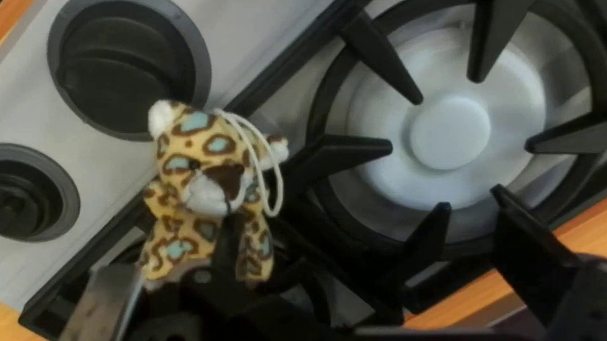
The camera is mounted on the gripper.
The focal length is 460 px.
The stove located at 252,28 is how far from the camera, in metres? -> 0.163 meters.
How far do you reckon the point at 481,78 is from the spotted toy located at 207,184, in metres? -> 0.098 meters.
Need depth of the spotted toy located at 207,184 from the camera. Use metres. -> 0.139 meters.
How far from the stove located at 252,28 is the point at 302,42, in metres? -> 0.018 meters.
Between the point at 311,145 and the point at 121,82, what's the distance, in metres? -> 0.070 meters.
distance from camera to the point at 302,42, in metres? -> 0.162 meters.
Length of the straight line joining the point at 145,53 and the point at 270,310, in metres? -> 0.104 meters.
How far into the scene is the point at 311,145, counting from the camera, in metres? -> 0.171 meters.
